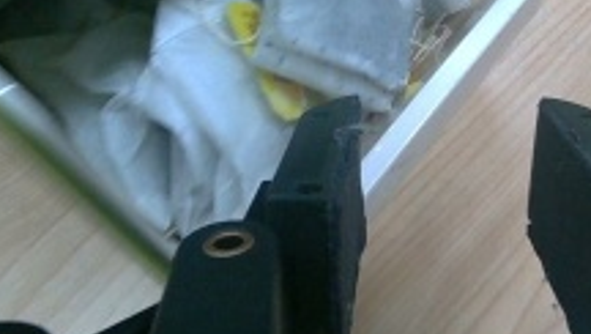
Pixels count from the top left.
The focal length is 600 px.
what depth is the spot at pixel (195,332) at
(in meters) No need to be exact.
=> 0.06 m.
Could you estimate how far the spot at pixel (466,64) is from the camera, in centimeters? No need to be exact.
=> 14 cm.
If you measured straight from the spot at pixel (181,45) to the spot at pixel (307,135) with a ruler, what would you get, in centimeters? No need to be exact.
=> 6 cm.
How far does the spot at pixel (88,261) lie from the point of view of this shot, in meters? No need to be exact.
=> 0.20 m.
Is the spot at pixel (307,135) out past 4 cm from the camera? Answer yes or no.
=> Yes.
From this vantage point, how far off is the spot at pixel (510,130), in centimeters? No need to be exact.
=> 20 cm.
